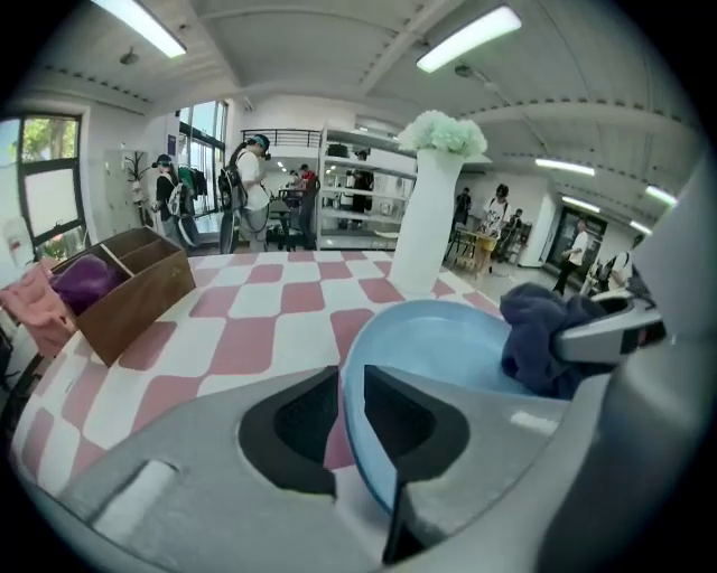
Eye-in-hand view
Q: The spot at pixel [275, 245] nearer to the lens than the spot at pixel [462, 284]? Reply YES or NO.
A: NO
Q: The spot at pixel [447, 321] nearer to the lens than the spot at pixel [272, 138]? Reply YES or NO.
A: YES
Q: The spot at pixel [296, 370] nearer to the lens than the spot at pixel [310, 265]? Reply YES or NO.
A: YES
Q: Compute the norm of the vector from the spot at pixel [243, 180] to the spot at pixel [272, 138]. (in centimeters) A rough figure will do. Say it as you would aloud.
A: Four hundred ninety-four centimetres
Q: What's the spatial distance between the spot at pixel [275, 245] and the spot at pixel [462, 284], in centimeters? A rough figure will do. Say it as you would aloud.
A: Two hundred eighteen centimetres
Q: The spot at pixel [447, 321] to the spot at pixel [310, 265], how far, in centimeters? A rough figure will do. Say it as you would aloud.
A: Twenty-eight centimetres
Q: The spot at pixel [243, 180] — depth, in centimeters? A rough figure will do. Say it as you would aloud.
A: One hundred eighteen centimetres
